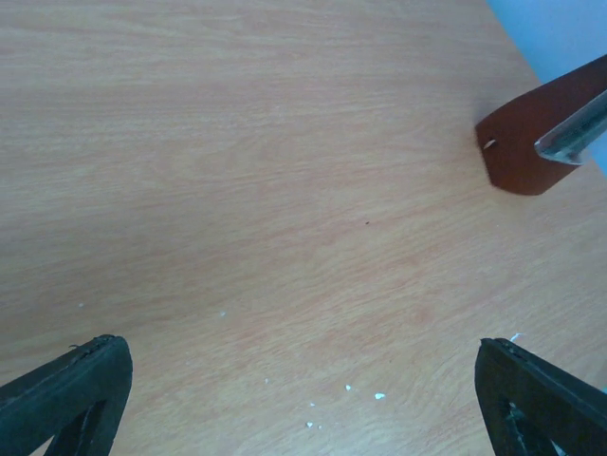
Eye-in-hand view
Question: If you measured straight from the point at (250, 375) to the point at (323, 395) with a ruler, what would you get in cm?
Answer: 6.2

Question: How far away from the viewer does the point at (514, 158) sit in cm?
Answer: 45.7

Question: Give the 3D distance separating the point at (514, 158) and the point at (553, 305). (in cm)
Answer: 18.1

Question: i need the depth for the point at (278, 332)
(in cm)
Answer: 30.3

Question: In this picture, how far from the camera is the point at (542, 331) in cm?
Answer: 40.5

Question: What's the z-distance of the point at (553, 305) from the camera in cm?
Answer: 42.7

Question: what depth is the point at (323, 395) at
(in cm)
Answer: 29.4

